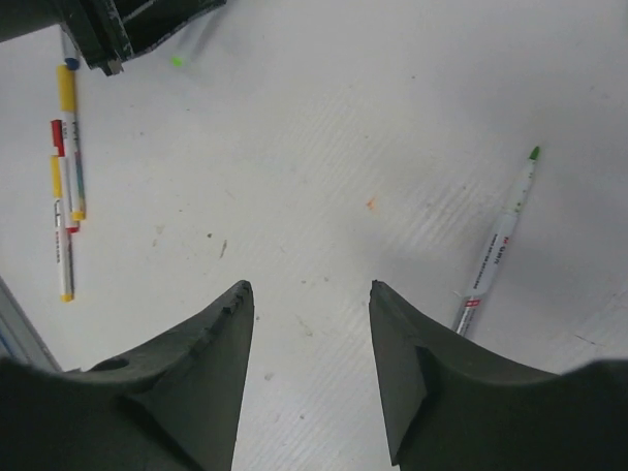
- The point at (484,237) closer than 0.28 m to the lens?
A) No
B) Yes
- B
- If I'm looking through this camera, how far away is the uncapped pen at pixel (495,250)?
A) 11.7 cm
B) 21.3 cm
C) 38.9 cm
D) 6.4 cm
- B
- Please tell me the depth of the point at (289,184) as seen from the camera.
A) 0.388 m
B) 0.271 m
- B
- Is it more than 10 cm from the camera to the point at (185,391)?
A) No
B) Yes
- A
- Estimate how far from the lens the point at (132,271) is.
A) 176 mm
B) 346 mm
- B
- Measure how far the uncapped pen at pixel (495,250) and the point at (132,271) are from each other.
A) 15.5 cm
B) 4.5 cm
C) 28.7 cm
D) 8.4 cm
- C
